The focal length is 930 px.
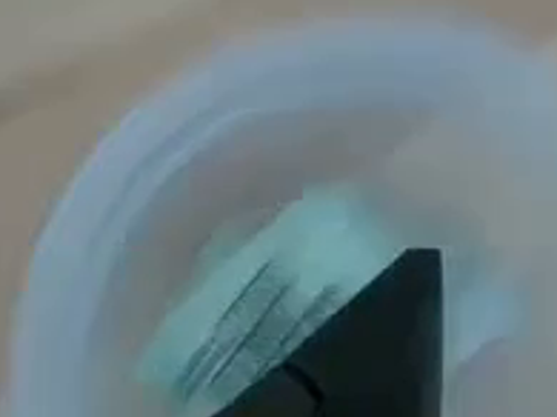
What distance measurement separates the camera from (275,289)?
19.1 cm

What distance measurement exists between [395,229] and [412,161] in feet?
0.051

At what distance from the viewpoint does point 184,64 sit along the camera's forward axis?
0.645ft

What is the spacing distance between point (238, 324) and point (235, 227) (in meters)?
0.019

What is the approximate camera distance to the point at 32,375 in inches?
7.13

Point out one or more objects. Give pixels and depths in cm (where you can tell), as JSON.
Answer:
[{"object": "pale green Stevia sachet", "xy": [244, 301], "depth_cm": 19.0}, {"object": "wide clear plastic bin", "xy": [98, 278]}]

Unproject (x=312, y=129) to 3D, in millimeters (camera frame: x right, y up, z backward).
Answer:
(8, 17, -197)

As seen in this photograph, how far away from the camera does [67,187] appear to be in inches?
7.46

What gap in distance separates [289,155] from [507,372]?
0.065 meters

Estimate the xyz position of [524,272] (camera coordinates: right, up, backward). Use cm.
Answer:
(5.4, -1.4, -19.8)

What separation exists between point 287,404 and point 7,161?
0.134 meters

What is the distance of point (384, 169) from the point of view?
198 millimetres

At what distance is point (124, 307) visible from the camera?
0.612ft

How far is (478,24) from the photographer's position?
0.672 feet

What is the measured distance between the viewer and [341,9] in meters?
0.202
